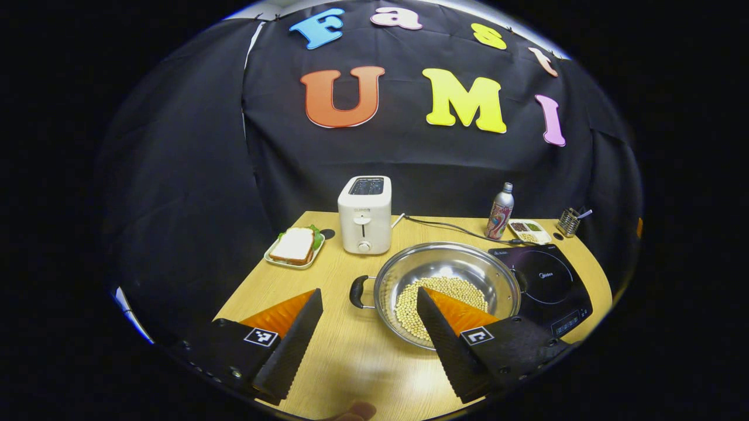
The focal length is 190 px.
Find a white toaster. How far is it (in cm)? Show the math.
Position in the image: (364, 213)
Opposite edges: (339, 215), (391, 215)
Apparent span = 391 - 339 = 52 px
Physical span ≈ 11.1 cm
Depth = focal length × physical span / apparent span = 190 × 11.1 / 52 = 40.6 cm
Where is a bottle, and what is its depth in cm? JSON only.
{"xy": [500, 204], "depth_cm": 42.5}
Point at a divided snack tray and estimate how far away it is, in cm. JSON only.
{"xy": [529, 231], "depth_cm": 45.7}
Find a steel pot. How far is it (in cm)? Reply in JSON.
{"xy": [445, 265], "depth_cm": 36.1}
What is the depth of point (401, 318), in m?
0.28
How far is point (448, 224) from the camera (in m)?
0.55
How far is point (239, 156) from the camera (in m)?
0.54
